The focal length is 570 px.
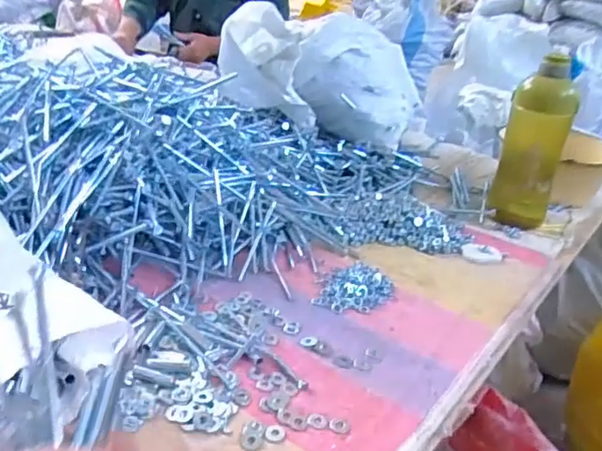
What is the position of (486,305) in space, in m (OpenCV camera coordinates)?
(0.246, 0.106, 0.761)

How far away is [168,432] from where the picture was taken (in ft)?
1.75

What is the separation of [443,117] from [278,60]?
844 millimetres

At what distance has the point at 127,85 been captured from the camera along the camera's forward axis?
881mm

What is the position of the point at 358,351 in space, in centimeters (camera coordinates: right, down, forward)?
(6.5, 14.3, 65.4)

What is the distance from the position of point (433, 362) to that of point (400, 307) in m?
0.10

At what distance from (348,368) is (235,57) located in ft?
1.96

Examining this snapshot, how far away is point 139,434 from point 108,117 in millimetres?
458

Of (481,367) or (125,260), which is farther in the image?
(125,260)

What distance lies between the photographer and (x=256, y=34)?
1.04m

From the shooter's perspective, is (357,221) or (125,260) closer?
(125,260)

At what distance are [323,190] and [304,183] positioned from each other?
0.117 feet

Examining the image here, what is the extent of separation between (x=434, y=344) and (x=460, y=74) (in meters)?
1.24

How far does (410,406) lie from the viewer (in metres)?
0.58

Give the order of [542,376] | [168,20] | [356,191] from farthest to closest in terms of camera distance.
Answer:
[168,20], [542,376], [356,191]

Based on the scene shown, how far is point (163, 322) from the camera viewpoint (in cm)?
65.3

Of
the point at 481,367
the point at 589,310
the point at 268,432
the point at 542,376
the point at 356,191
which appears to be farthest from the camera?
the point at 542,376

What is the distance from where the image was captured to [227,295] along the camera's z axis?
0.72 meters

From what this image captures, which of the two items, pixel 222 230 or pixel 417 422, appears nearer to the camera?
pixel 417 422

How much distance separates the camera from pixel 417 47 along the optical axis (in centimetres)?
163.6

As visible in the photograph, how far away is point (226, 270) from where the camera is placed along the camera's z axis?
2.526ft

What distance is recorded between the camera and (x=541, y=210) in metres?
0.95

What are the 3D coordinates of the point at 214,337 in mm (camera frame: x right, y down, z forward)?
(-96, 124, 638)
